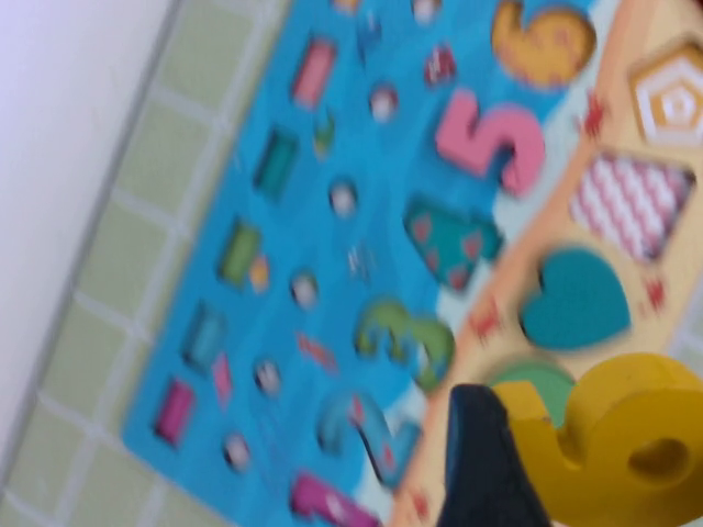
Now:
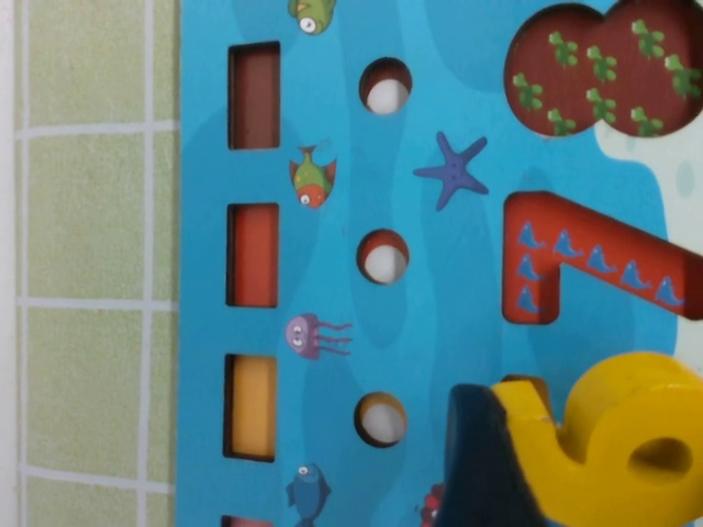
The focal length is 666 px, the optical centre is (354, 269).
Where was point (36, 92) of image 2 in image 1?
out of view
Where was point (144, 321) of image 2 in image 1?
out of view
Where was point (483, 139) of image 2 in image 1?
out of view
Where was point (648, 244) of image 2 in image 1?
out of view
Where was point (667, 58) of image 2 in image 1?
out of view
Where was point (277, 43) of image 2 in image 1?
out of view
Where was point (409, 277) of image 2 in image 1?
out of view
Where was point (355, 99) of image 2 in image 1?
out of view
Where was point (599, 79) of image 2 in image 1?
out of view
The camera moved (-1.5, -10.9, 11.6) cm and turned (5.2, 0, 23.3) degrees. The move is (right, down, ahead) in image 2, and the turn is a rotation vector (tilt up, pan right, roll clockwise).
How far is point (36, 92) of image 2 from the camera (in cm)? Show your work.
Same point in image 1: out of view, so can't triangulate
Depth by eye ≈ 18.6 cm
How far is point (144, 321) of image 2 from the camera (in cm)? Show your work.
Same point in image 1: out of view, so can't triangulate
Depth by eye ≈ 17.3 cm
